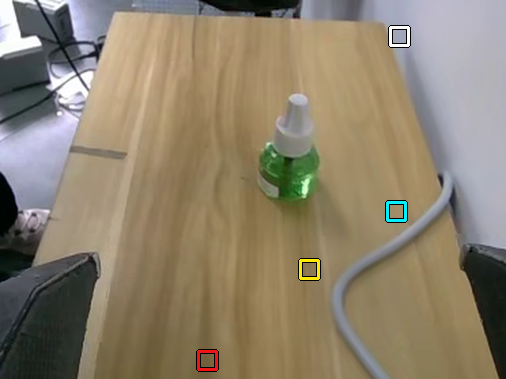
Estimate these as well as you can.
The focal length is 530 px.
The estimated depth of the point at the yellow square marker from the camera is 35.1 cm.
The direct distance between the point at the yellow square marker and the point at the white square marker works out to 34.6 cm.
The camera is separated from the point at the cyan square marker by 39.3 cm.
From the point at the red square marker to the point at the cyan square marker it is 18.0 cm.
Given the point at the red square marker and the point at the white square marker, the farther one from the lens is the point at the white square marker.
